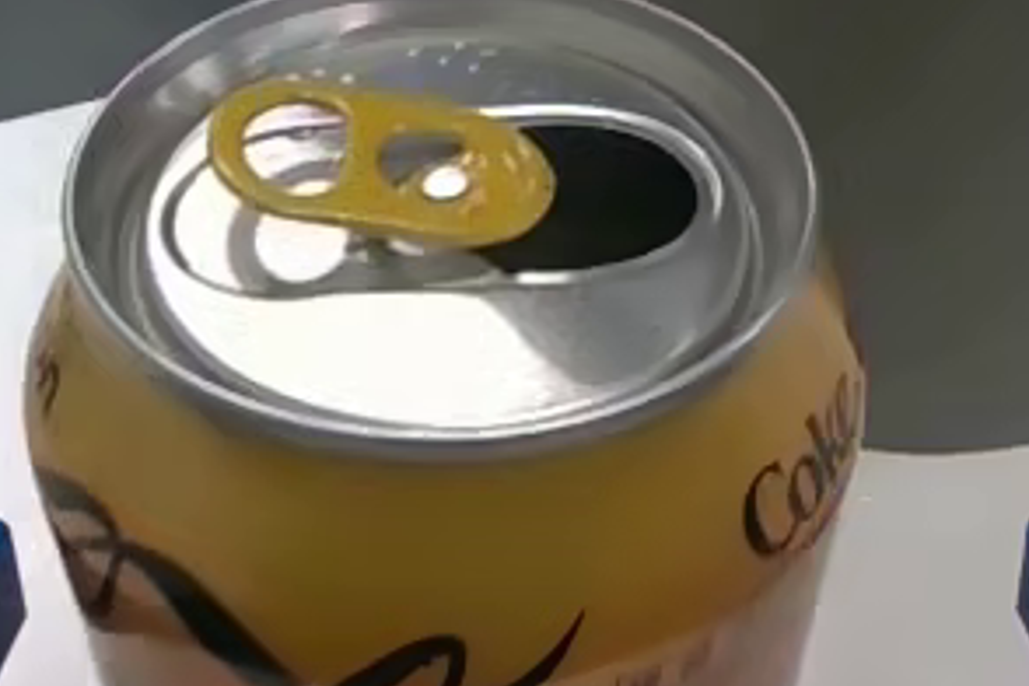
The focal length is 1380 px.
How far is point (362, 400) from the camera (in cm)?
8.7
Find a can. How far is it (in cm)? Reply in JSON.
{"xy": [446, 579], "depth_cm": 8.5}
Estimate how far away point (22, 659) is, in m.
0.208
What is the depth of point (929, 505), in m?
0.234
